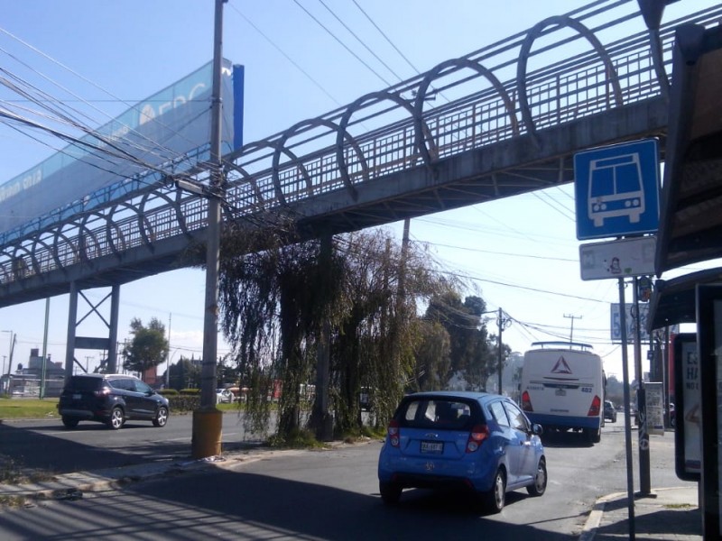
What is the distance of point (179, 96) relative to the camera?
26219 millimetres

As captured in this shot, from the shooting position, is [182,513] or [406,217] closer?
[182,513]

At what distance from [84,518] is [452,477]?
4.81 meters

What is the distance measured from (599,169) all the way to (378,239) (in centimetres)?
1459

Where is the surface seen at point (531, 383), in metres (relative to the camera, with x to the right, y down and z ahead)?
(5.93, 3.95, 27.06)

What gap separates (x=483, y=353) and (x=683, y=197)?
47.1m

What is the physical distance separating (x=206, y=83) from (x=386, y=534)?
1864 centimetres

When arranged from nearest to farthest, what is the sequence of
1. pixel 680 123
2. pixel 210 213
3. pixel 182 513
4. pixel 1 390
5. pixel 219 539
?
pixel 680 123, pixel 219 539, pixel 182 513, pixel 210 213, pixel 1 390

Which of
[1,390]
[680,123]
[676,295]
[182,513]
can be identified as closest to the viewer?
[680,123]

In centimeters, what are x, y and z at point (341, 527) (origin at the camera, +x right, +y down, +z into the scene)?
(-24, 317, 959)

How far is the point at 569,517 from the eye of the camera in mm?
11148

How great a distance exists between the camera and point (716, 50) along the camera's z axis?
411 cm

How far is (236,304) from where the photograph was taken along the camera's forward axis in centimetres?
1911

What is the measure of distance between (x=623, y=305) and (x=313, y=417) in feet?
47.7

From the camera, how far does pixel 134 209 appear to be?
2495cm

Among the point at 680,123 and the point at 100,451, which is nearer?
the point at 680,123

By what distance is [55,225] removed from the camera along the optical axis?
2888 centimetres

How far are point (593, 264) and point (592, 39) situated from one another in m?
7.70

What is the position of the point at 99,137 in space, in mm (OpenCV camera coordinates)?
(-4712, -2401, 13992)

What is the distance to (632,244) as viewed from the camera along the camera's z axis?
7.83m

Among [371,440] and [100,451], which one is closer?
[100,451]

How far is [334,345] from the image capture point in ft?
73.6

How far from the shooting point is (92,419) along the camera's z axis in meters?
24.1
